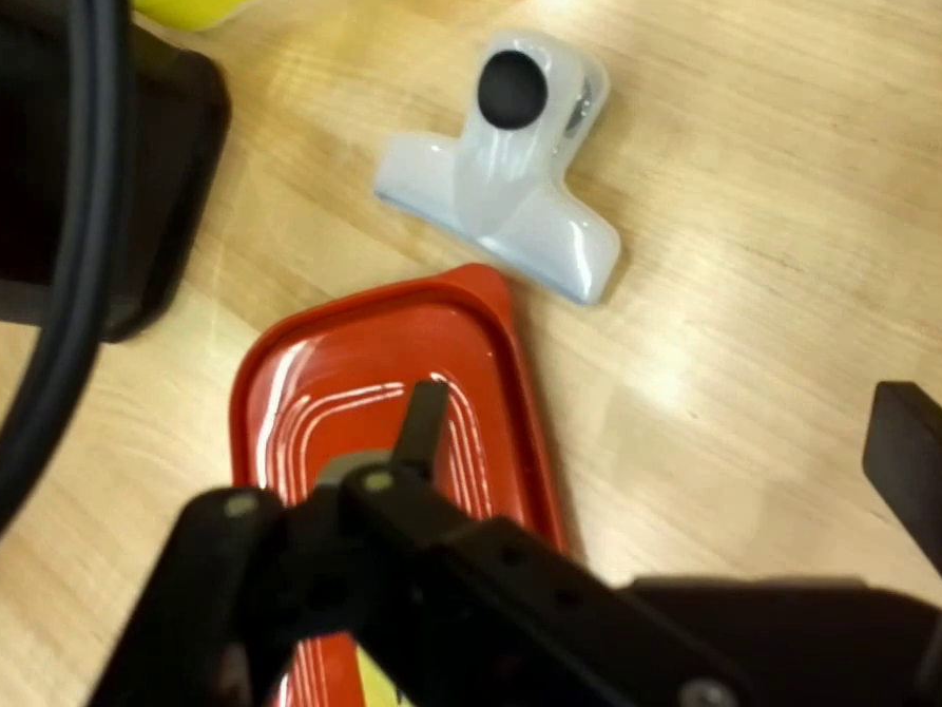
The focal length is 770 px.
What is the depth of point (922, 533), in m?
0.140
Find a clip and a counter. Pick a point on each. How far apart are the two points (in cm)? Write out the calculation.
Clip: pixel (511, 185), depth ≈ 23.6 cm
Counter: pixel (769, 242), depth ≈ 23.4 cm
Difference across the image ≈ 8.0 cm
Depth difference = 23.6 - 23.4 = 0.2 cm
Distance = sqrt(difference across the image^2 + depth difference^2) = sqrt(8.0^2 + 0.2^2) = 8.0 cm
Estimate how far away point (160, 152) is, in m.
0.292
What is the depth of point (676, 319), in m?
0.243
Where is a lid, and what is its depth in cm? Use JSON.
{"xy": [375, 359], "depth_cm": 27.3}
